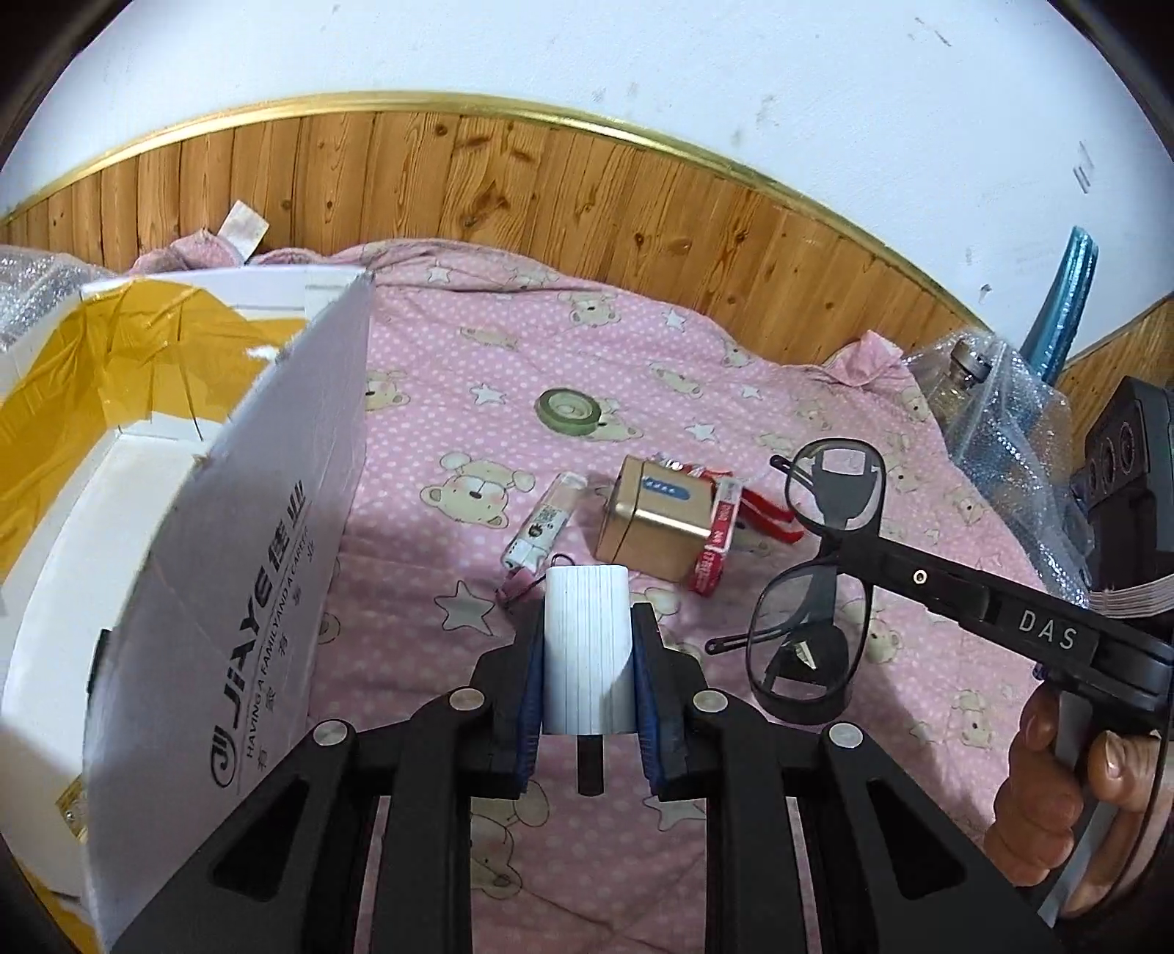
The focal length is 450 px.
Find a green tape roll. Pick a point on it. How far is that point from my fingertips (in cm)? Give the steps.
Where the fingertips would meet: at (585, 614), depth ≈ 13.1 cm
Green tape roll: at (569, 412), depth ≈ 34.0 cm
Ahead = object depth − fingertip depth = 34.0 − 13.1 = 20.9 cm
Right of the fingertips ≈ -1.2 cm
Down from the fingertips ≈ -10.0 cm
Total distance = √(ahead² + right² + down²) = √(20.9² + (-1.2)² + (-10.0)²) = 23.2 cm
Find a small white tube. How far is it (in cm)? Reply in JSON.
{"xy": [547, 522], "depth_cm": 24.8}
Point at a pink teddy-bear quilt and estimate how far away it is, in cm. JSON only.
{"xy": [671, 871], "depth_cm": 13.6}
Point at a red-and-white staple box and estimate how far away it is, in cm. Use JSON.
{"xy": [716, 544], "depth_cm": 22.8}
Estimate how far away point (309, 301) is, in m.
0.178
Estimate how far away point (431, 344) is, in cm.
35.2
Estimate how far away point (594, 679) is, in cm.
9.7
